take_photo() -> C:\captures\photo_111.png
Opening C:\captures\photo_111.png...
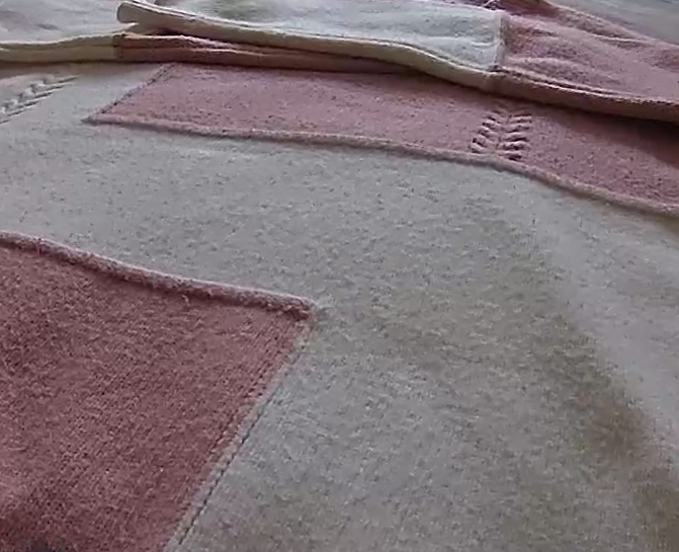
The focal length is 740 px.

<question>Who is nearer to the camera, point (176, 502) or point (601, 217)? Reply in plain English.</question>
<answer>That's point (176, 502).</answer>
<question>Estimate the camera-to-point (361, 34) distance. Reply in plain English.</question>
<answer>Roughly 377 mm from the viewpoint.</answer>
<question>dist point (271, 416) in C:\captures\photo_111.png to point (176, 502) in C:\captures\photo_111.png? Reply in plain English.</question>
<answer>Close to 32 mm.</answer>
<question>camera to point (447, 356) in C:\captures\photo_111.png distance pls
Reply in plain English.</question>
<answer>It's 192 mm away.</answer>
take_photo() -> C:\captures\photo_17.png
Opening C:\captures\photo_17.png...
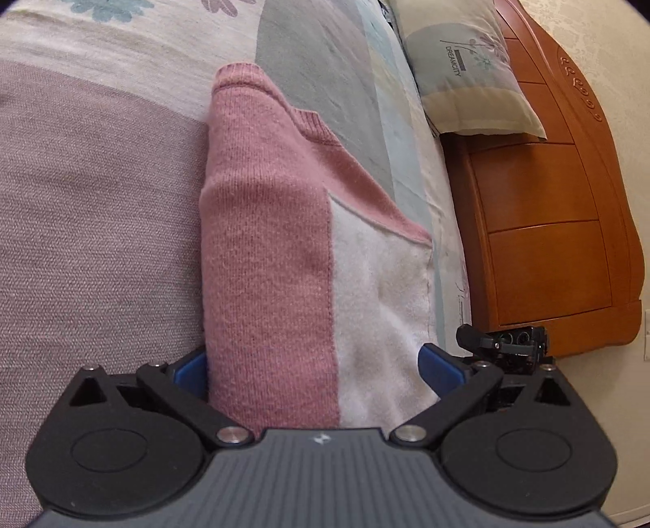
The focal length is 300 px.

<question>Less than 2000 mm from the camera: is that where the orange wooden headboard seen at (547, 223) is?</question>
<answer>yes</answer>
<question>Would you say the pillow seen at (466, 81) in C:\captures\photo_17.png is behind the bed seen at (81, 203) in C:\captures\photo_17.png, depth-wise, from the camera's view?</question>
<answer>yes</answer>
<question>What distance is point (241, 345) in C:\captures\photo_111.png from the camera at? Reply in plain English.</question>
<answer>The depth is 191 mm.</answer>
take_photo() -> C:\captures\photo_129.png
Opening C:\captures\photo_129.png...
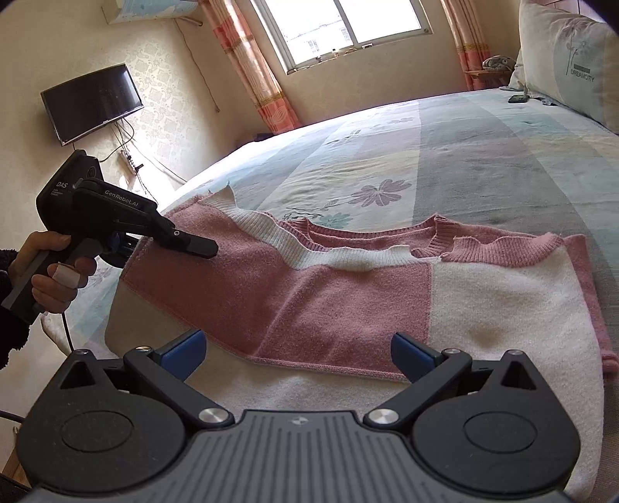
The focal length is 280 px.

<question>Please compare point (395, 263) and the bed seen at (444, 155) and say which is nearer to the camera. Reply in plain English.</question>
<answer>It looks like point (395, 263) is nearer.</answer>
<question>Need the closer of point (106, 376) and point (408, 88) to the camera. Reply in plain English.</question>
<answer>Point (106, 376) is closer.</answer>
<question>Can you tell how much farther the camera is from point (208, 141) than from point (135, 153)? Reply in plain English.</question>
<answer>638 mm farther.</answer>
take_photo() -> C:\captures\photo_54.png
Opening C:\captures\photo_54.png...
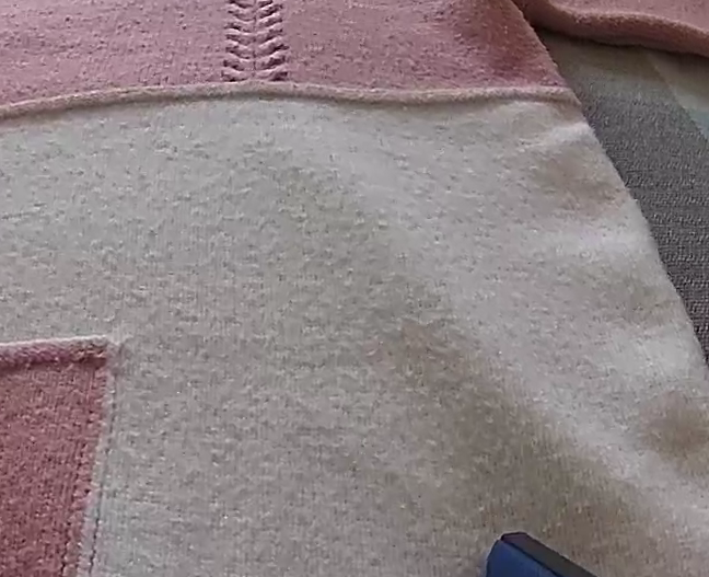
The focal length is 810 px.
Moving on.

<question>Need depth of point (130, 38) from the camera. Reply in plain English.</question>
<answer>Roughly 277 mm from the viewpoint.</answer>
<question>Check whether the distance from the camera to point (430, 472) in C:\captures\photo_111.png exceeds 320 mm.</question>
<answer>no</answer>
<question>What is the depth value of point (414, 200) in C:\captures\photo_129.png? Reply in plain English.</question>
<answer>416 mm.</answer>
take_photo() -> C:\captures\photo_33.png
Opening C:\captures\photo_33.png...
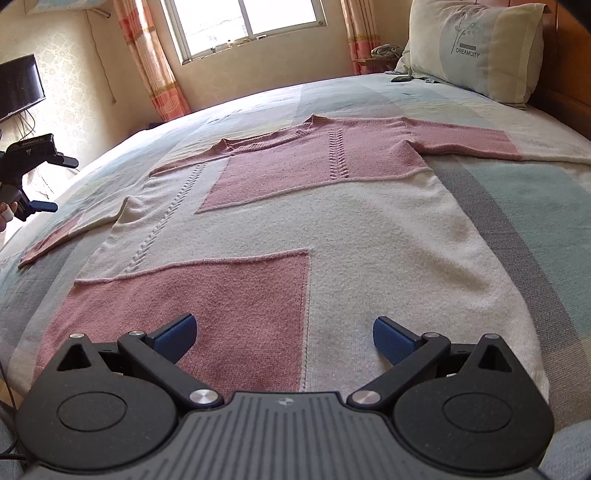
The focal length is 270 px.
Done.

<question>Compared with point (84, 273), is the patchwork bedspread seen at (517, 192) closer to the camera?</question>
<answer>yes</answer>
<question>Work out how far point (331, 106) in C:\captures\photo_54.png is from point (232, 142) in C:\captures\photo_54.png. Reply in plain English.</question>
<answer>36 mm or so.</answer>
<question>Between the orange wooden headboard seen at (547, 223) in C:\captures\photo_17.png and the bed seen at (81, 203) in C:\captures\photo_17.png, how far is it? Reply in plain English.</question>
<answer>Around 945 mm, point to point.</answer>
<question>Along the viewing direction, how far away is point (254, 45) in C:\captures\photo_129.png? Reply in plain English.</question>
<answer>Somewhere near 2052 mm.</answer>
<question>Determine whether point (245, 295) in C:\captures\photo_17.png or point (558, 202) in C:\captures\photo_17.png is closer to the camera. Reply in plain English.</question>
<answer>Point (245, 295) in C:\captures\photo_17.png is closest.</answer>
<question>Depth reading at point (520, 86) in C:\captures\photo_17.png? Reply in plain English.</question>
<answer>It's roughly 712 mm from the lens.</answer>
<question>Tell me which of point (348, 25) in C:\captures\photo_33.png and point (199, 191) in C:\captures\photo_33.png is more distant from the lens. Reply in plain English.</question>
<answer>Point (348, 25) in C:\captures\photo_33.png is deeper.</answer>
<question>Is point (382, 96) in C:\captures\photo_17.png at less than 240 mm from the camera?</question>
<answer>no</answer>
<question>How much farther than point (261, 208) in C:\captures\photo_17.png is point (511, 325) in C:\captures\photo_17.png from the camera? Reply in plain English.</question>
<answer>582 mm farther.</answer>
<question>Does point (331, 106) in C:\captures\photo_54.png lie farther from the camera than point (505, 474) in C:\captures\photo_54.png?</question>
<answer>yes</answer>
